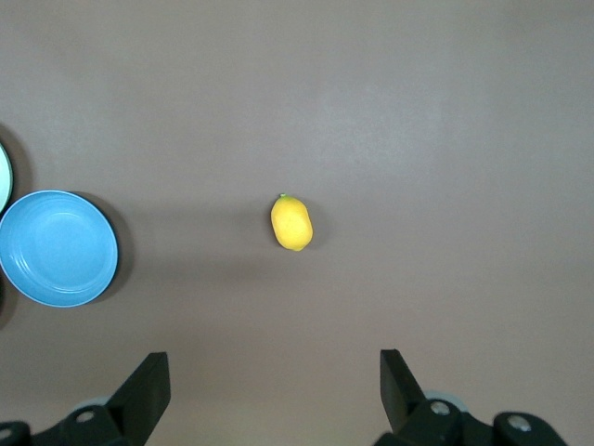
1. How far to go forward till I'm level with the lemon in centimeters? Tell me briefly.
About 39.1 centimetres along the axis.
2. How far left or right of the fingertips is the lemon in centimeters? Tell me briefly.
0.3 centimetres to the right or so.
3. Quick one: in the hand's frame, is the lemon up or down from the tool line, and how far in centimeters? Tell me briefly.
1.6 centimetres up relative to the gripper axis.
